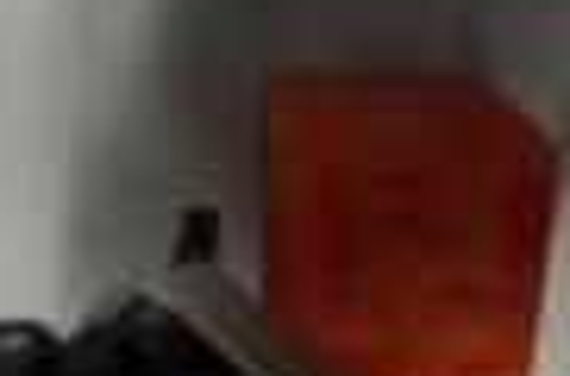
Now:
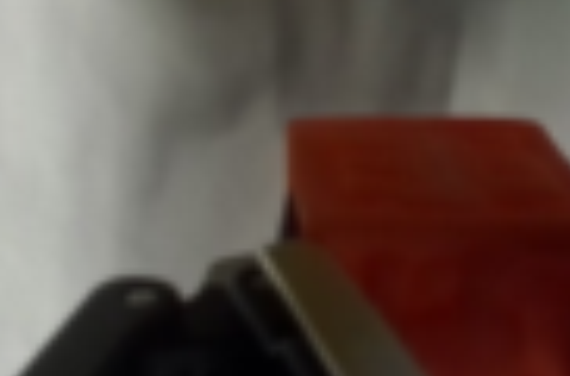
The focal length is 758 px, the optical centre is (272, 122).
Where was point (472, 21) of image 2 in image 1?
out of view
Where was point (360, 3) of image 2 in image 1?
out of view
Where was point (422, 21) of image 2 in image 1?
out of view
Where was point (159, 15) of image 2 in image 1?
out of view
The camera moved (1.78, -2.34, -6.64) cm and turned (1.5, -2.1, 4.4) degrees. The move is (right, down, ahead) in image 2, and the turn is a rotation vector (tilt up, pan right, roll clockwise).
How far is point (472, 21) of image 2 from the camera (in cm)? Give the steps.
In image 1: out of view, so can't triangulate
Depth ≈ 24.5 cm
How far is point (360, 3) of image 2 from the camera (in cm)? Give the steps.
In image 1: out of view, so can't triangulate
Depth ≈ 24.3 cm
